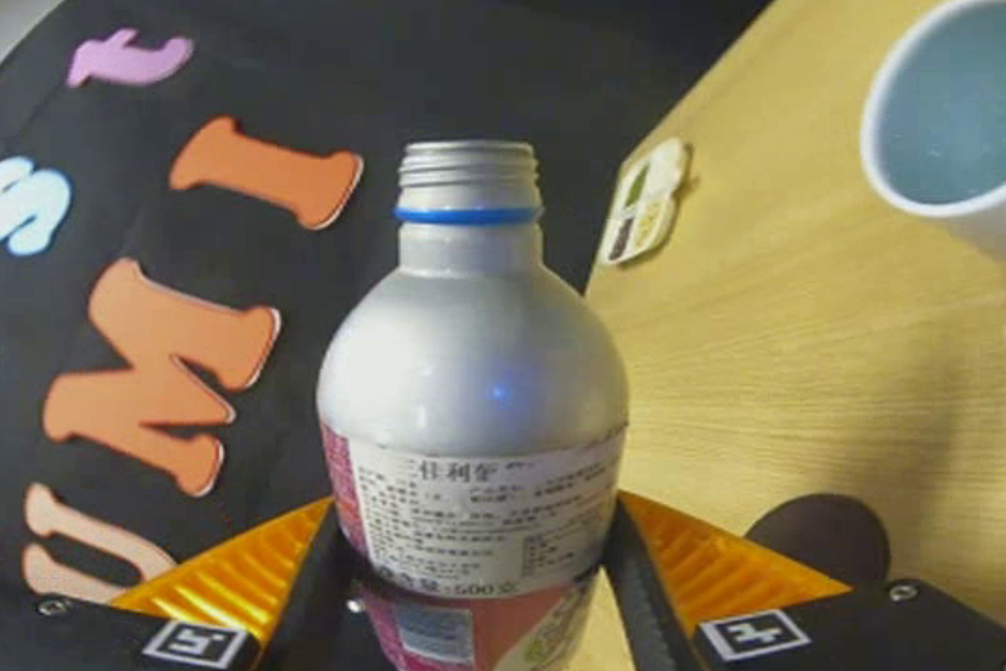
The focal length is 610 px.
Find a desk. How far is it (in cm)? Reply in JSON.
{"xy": [890, 435], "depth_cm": 18.9}
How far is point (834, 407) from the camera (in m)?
0.232
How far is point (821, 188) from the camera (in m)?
0.289
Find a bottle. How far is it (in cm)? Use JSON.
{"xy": [471, 415], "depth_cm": 9.8}
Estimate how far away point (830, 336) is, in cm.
25.1
